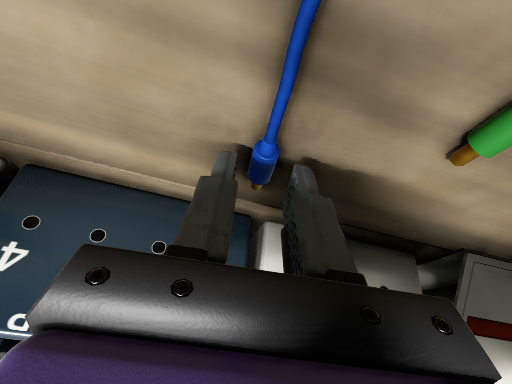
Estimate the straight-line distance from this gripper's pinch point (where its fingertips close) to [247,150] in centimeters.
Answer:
2.4

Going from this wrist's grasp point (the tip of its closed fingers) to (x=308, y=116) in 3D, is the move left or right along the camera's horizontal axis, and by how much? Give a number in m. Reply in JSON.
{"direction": "right", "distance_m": 0.024}

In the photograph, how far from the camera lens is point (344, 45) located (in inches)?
4.17

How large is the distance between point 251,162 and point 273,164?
0.01 metres

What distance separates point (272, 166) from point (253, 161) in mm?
11

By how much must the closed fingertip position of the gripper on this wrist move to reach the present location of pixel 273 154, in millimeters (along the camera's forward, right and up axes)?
(-3, 7, 14)

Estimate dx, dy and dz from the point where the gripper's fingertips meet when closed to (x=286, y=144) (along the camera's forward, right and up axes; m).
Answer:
(0.004, 0.015, 0.021)

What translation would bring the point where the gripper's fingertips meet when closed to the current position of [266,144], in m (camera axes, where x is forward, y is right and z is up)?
(-0.010, 0.003, 0.018)

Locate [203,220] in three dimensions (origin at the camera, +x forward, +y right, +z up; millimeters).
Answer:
(93, -18, -10)

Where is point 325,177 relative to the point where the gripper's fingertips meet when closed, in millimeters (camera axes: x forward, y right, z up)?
(27, 43, 3)

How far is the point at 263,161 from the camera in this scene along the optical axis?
14.9 centimetres

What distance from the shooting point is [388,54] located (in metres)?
0.11

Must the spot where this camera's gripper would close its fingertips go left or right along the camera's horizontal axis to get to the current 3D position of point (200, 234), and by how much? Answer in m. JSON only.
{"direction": "left", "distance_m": 0.021}

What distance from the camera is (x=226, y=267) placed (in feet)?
0.22

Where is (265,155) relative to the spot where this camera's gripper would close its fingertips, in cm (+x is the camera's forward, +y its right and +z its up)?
(-0.5, 0.2, 1.3)

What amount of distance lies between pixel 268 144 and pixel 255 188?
4.4 centimetres

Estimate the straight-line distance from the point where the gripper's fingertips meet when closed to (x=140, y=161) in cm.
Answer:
9.0

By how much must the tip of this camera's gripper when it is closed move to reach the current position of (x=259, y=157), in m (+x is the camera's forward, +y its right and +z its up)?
(-0.005, -0.001, 0.012)

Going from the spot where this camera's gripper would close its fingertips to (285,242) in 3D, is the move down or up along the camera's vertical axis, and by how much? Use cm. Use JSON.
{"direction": "down", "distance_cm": 3.0}

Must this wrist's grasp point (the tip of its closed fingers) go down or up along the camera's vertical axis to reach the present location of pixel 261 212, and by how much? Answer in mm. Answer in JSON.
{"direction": "down", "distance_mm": 24}
